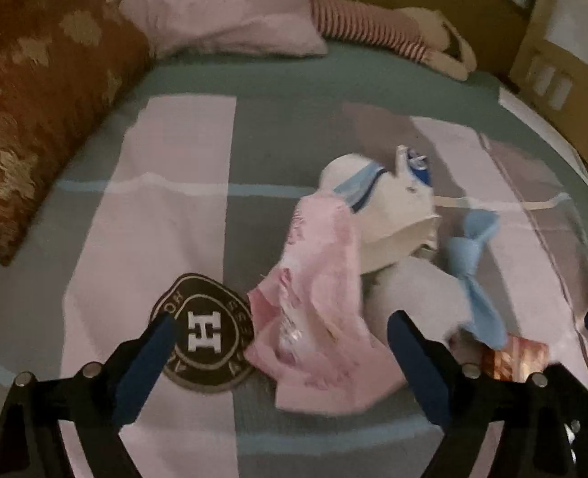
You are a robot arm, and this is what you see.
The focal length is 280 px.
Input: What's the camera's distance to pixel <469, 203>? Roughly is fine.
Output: 11 inches
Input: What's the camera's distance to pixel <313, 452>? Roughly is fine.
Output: 5 inches
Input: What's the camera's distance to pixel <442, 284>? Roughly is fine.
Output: 6 inches
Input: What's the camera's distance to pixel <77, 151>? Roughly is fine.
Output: 10 inches
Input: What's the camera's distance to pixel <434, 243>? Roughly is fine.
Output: 8 inches
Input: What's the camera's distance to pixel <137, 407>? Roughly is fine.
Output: 3 inches
